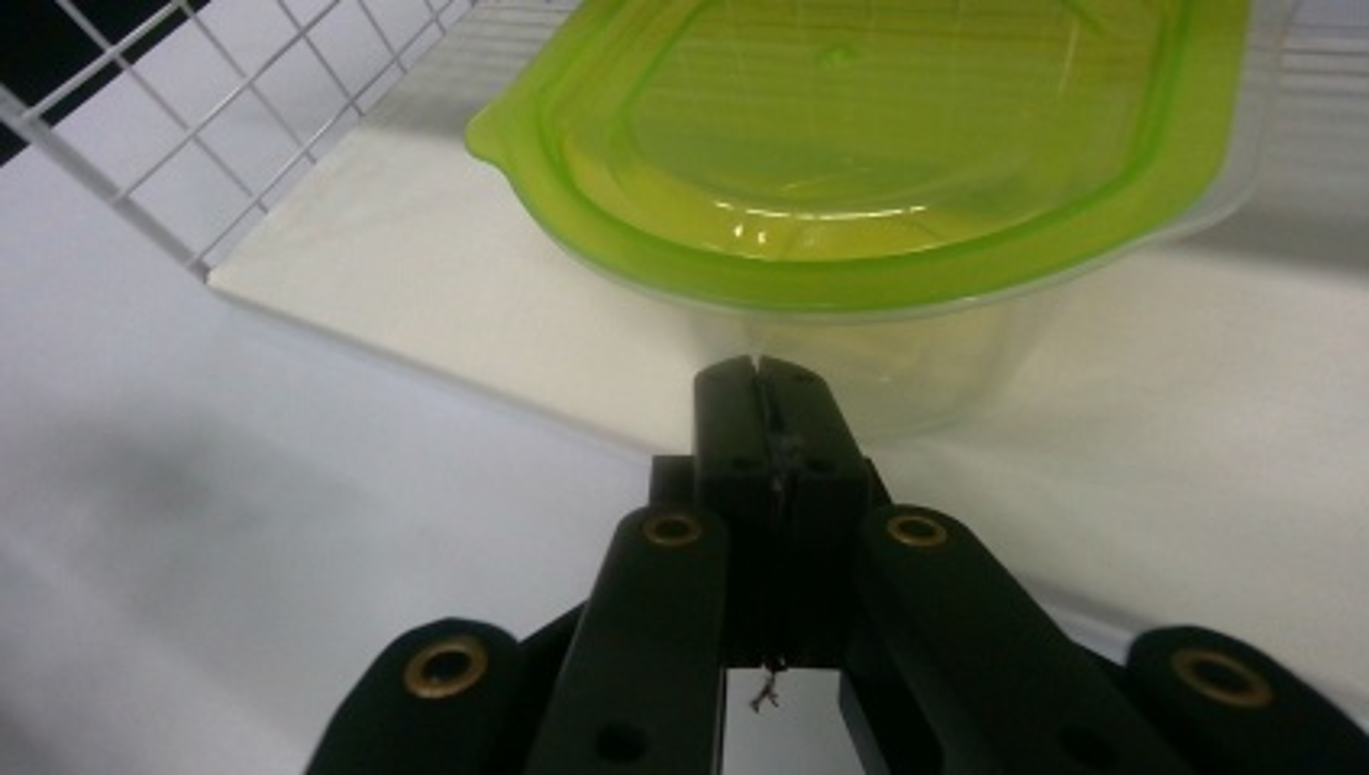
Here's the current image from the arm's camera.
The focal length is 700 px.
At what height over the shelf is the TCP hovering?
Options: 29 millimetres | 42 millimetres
29 millimetres
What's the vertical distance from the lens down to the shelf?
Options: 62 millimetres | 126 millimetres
126 millimetres
